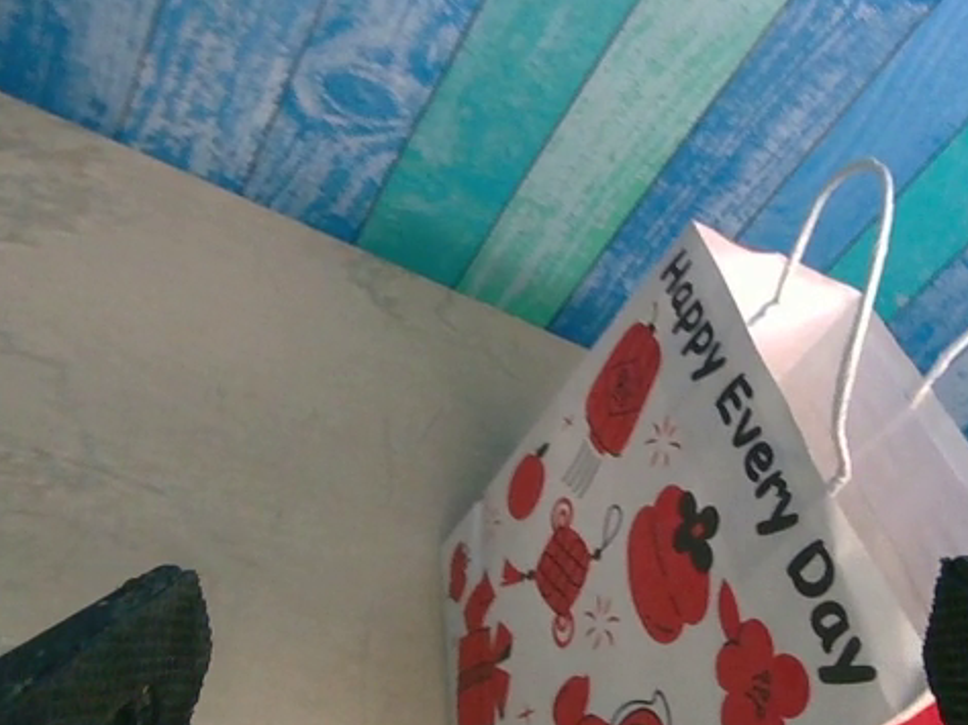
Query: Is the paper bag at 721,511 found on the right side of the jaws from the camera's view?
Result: yes
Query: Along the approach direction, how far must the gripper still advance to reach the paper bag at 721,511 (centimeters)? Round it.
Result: ~15 cm
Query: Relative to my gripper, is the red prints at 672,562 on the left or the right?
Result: right
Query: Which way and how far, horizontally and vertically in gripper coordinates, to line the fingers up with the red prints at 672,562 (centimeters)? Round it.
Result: right by 4 cm / down by 14 cm
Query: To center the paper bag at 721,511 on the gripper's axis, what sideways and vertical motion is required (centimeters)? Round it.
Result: right by 6 cm / down by 11 cm
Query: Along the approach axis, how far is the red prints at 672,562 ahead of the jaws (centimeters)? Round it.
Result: ~16 cm
